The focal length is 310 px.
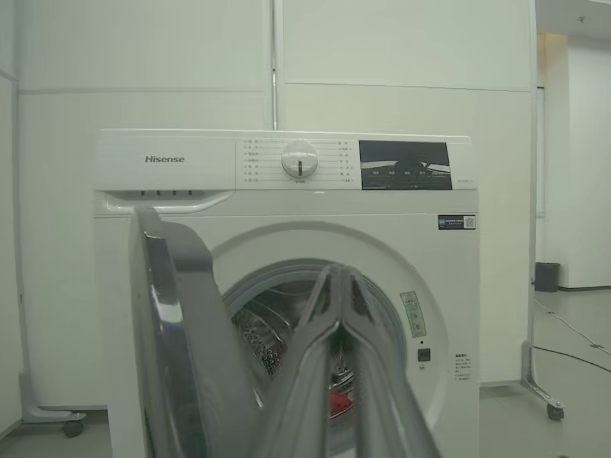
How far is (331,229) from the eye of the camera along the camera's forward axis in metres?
0.466

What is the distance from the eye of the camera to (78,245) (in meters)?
0.998

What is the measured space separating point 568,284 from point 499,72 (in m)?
2.674

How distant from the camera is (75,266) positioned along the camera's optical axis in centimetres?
100.0

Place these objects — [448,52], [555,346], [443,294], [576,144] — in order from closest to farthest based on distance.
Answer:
1. [443,294]
2. [448,52]
3. [555,346]
4. [576,144]

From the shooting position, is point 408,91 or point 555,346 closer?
point 408,91

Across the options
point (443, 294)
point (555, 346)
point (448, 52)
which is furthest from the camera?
point (555, 346)

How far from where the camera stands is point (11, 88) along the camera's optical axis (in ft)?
3.171

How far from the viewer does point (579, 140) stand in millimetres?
2521

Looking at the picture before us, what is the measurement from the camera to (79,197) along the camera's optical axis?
0.998 metres

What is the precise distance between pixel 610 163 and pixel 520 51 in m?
2.625

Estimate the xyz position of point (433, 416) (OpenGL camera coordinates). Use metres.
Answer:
(0.203, -0.299, -0.474)

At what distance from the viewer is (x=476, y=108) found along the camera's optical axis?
3.232 ft

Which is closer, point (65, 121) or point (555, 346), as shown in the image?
point (65, 121)

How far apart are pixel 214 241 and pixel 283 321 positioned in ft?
0.580

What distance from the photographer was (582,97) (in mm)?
2493

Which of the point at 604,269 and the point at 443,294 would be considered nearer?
the point at 443,294

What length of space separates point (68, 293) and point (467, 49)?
1.479 metres

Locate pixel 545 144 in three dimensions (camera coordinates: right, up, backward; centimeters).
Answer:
(234.1, 82.6, -273.7)

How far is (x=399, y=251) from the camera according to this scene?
1.511 ft

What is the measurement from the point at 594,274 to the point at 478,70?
9.429 ft

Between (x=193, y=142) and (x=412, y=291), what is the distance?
397mm

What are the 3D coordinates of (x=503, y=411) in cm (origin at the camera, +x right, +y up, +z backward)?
(69.6, -65.1, -101.6)
